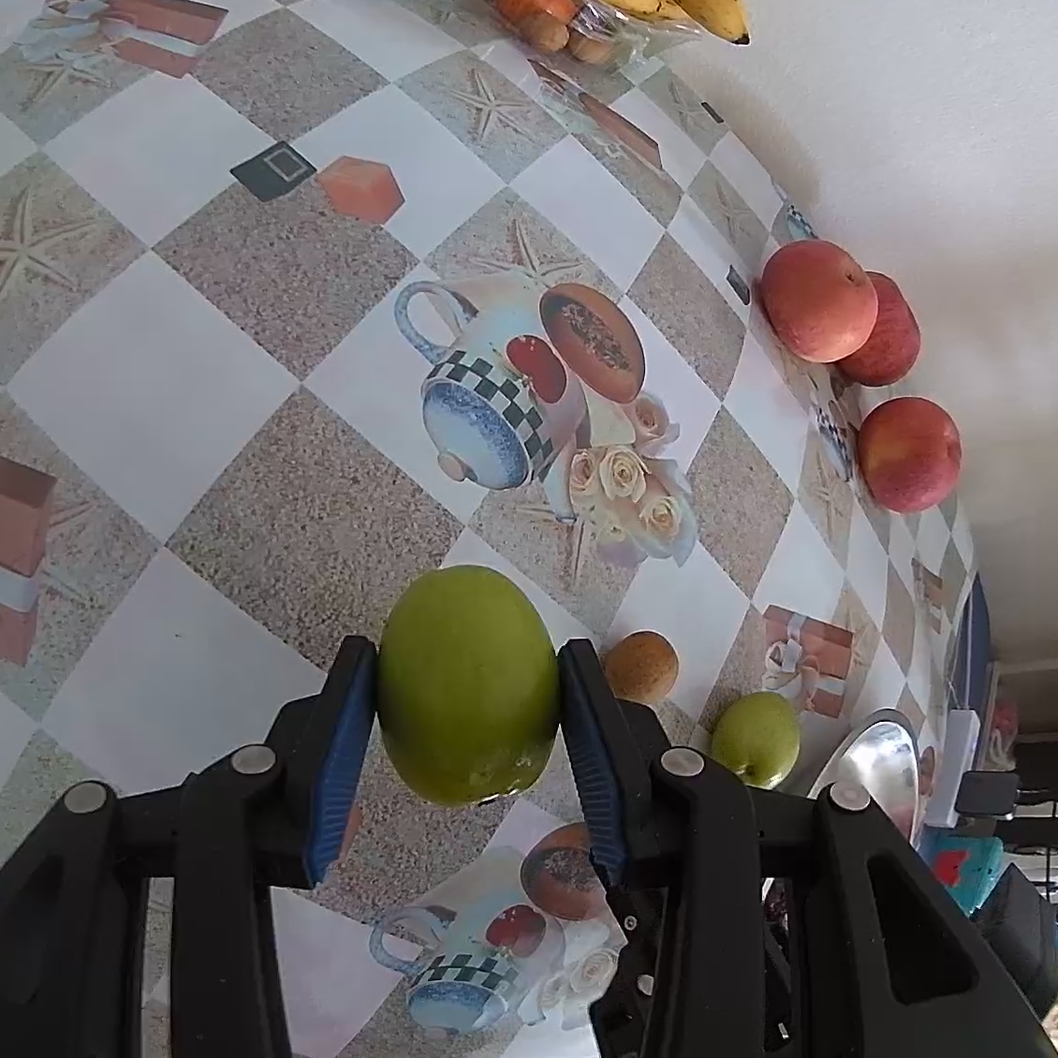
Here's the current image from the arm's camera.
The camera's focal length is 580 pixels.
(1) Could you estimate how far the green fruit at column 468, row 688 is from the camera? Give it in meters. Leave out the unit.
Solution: 0.098
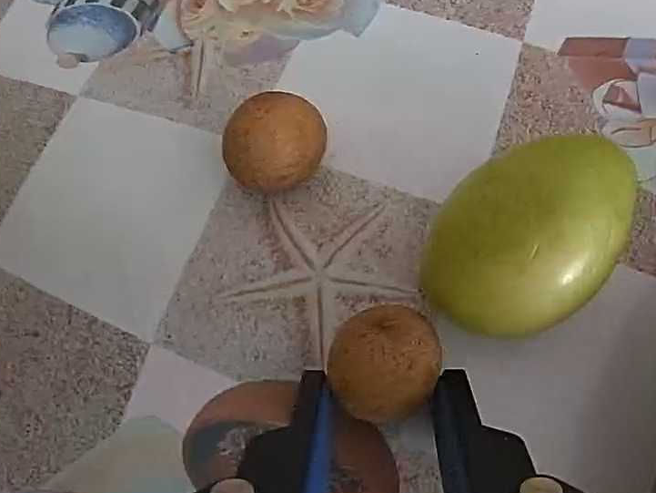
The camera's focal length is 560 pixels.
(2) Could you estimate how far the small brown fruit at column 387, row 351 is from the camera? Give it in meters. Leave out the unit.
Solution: 0.110
